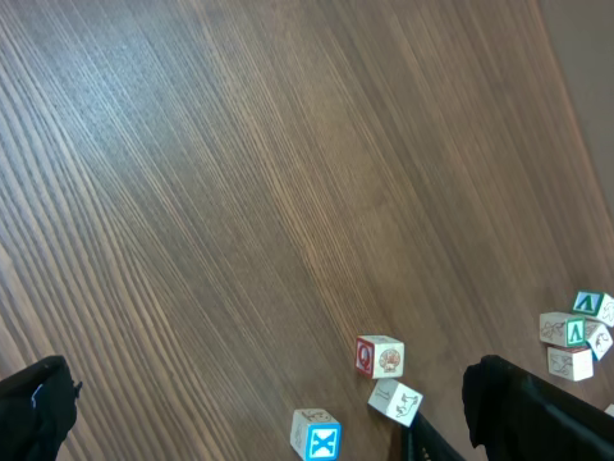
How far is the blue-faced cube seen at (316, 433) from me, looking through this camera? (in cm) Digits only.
32.8
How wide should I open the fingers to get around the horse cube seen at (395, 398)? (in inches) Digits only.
1.6
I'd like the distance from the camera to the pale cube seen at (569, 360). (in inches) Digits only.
17.3
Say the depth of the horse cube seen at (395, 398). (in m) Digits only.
0.355
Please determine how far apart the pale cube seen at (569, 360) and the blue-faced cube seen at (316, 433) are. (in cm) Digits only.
30.3
